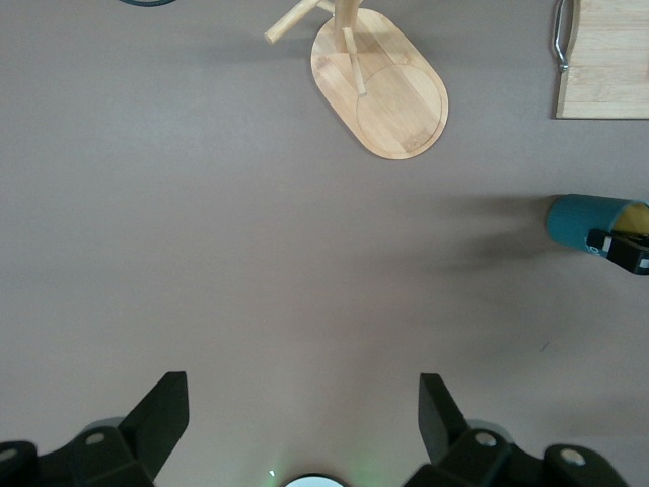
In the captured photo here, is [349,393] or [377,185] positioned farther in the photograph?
[349,393]

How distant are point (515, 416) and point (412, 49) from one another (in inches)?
24.17

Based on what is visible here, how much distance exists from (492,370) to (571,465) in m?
0.618

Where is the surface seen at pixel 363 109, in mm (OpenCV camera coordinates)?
(50, -193, 546)

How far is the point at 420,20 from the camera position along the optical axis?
0.529 meters

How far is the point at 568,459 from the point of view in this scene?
0.310ft

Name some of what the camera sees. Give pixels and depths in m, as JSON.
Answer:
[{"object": "cup", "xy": [588, 219], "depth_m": 0.505}, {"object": "rack", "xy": [391, 95], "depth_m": 0.542}]

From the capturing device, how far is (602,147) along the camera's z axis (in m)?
0.567

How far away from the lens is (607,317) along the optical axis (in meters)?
0.628

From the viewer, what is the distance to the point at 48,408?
67.1 centimetres

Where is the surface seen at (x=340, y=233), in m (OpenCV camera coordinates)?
(0.019, -0.021, 0.598)

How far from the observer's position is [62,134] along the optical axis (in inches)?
22.25

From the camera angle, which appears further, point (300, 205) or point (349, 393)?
point (349, 393)

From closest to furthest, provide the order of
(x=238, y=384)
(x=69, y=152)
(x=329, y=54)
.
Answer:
(x=329, y=54) → (x=69, y=152) → (x=238, y=384)

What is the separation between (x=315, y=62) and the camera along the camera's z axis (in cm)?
53.2

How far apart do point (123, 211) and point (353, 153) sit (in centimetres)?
35.7

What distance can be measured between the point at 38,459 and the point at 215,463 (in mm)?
688

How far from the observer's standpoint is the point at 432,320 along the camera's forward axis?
0.630 meters
